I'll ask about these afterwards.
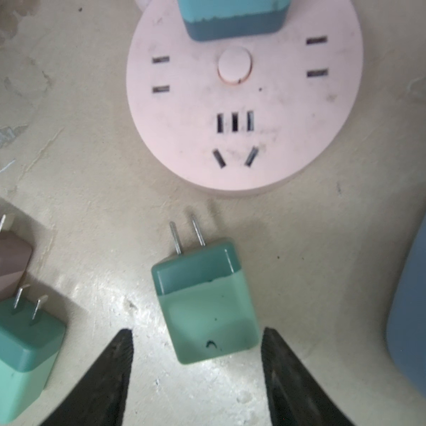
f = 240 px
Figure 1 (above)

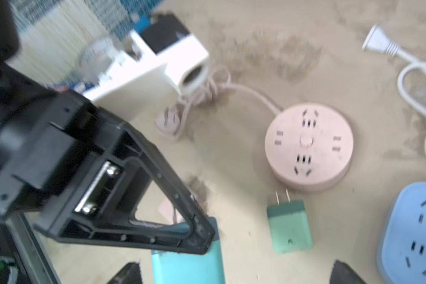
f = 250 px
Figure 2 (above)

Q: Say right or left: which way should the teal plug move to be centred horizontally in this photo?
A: left
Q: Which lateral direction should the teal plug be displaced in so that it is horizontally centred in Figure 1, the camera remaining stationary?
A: right
